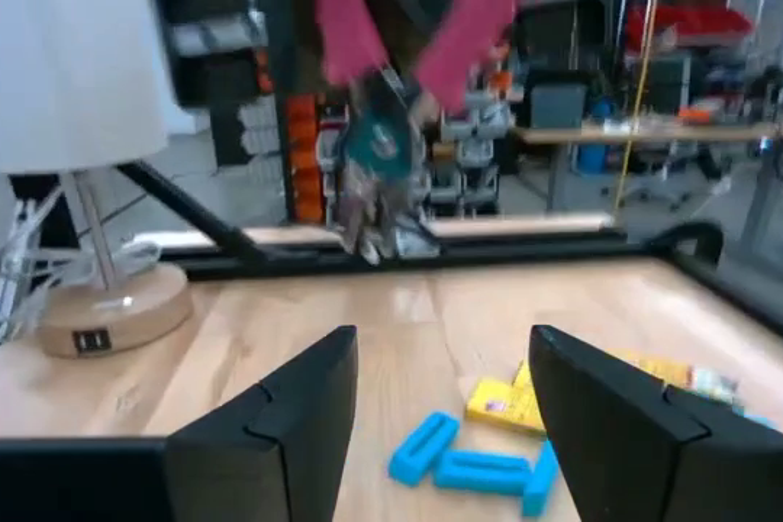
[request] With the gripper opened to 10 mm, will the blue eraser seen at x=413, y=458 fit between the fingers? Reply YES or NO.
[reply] NO
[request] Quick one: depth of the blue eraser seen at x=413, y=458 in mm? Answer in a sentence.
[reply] The blue eraser seen at x=413, y=458 lies at roughly 291 mm from the camera.
